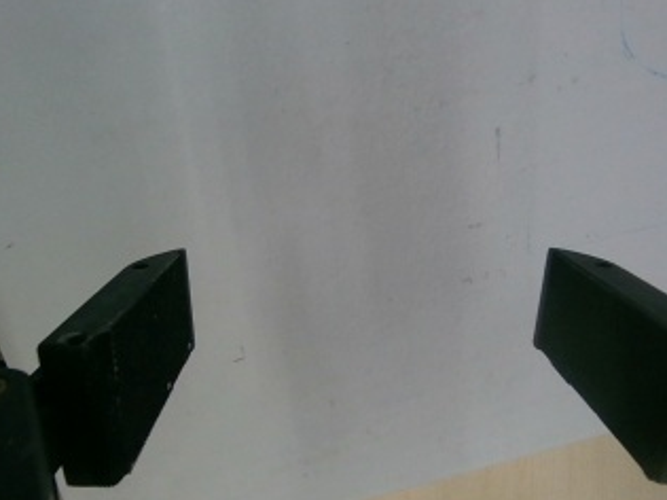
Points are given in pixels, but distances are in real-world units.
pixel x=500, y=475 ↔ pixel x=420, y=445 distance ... 6.2 centimetres.
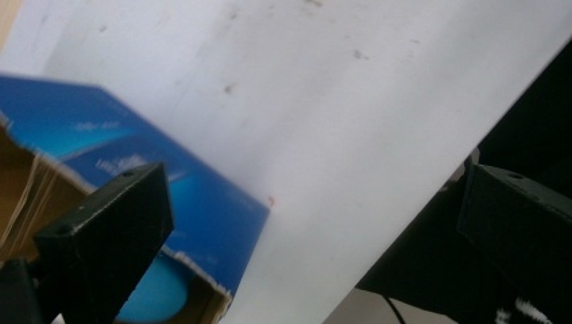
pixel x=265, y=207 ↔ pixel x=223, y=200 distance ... 6.7 centimetres.
